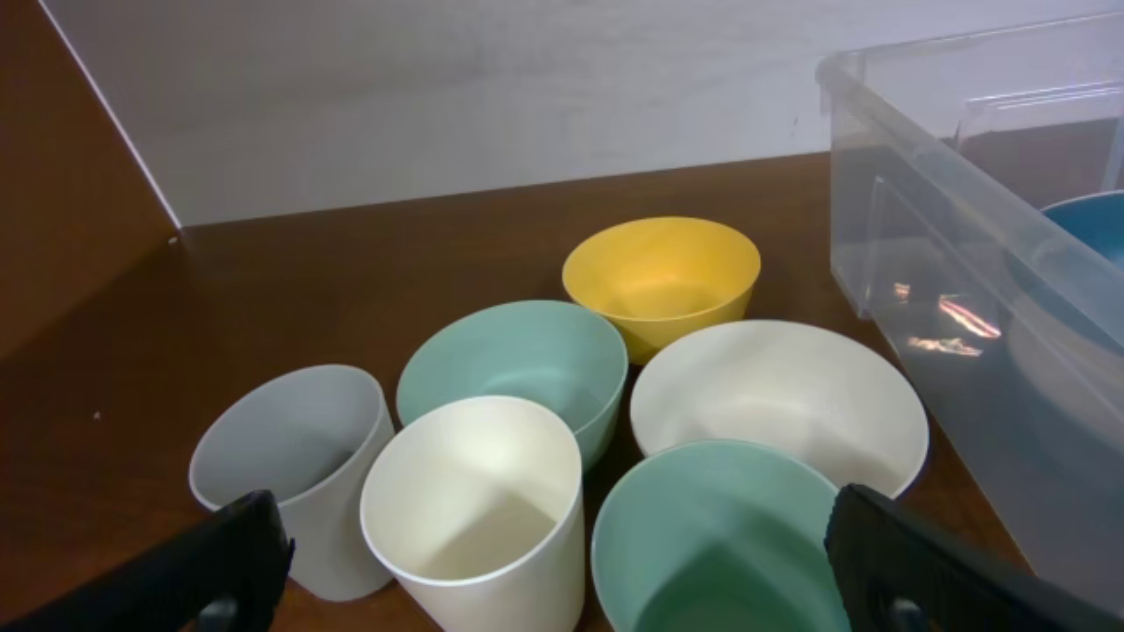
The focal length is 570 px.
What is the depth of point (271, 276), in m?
0.533
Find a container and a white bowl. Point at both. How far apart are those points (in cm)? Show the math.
Container: pixel (977, 125), depth ~ 35.3 cm
White bowl: pixel (770, 383), depth ~ 29.5 cm
Difference across the image ~ 21.6 cm
Depth difference = 35.3 - 29.5 = 5.8 cm
Distance = sqrt(difference across the image**2 + depth difference**2) = sqrt(21.6**2 + 5.8**2) = 22.4 cm
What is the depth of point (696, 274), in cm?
39.7
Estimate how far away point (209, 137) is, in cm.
60.9
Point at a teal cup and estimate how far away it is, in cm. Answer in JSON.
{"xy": [708, 555], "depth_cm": 21.2}
